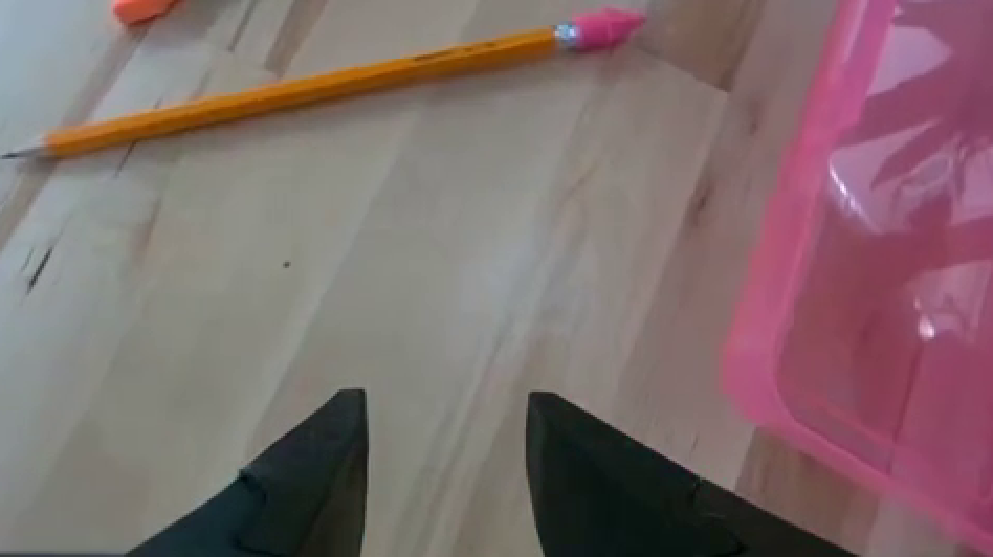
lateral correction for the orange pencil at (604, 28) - Right.
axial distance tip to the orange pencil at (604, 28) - 14cm.
